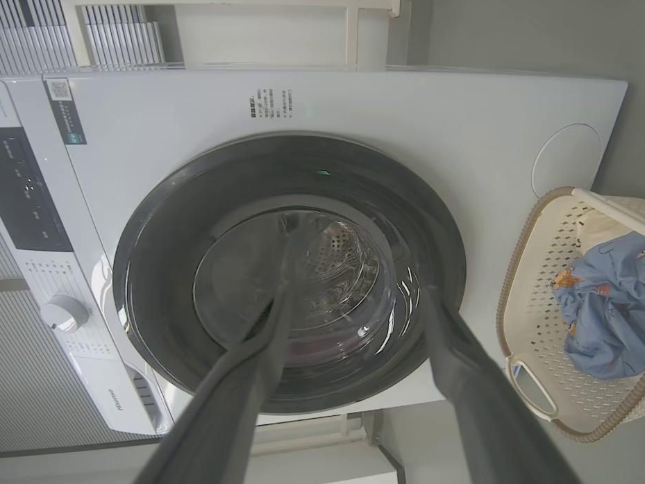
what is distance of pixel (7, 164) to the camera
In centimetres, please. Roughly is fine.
Approximately 41 centimetres.
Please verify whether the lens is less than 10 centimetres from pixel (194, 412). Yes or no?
Yes.
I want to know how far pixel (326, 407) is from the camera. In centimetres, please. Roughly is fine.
Approximately 58 centimetres.
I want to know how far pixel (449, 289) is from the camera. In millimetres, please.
Approximately 483 millimetres.
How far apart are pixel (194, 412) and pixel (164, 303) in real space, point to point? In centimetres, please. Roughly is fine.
Approximately 45 centimetres.
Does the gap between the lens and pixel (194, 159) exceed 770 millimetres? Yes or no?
No.
